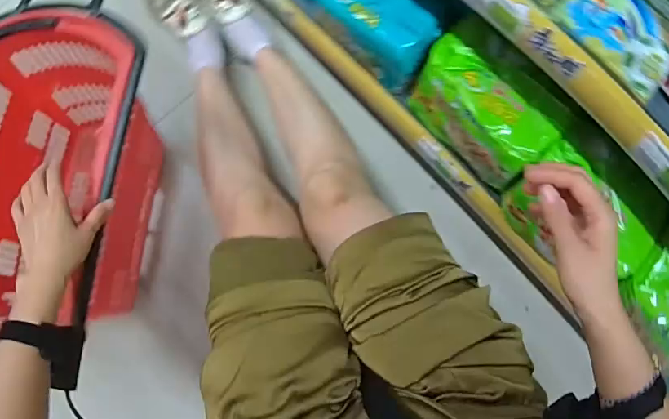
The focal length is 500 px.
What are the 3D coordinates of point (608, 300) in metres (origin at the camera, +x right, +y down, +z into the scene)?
(0.217, 0.082, 0.354)

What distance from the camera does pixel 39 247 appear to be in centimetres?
43.6

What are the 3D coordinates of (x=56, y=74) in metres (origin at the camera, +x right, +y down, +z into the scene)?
(-0.463, -0.211, 0.724)

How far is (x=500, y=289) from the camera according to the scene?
82.6cm

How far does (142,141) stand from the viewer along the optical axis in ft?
2.46

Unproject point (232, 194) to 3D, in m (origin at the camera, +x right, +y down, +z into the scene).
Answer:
(-0.141, -0.019, 0.689)

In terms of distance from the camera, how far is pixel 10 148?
69.4 centimetres

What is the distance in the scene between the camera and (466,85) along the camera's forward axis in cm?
58.5

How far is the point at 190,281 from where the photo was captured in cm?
91.2

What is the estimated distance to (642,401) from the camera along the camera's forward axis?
340mm

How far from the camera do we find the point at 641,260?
552 millimetres

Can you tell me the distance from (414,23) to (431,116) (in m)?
0.13

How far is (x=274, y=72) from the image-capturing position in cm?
78.6
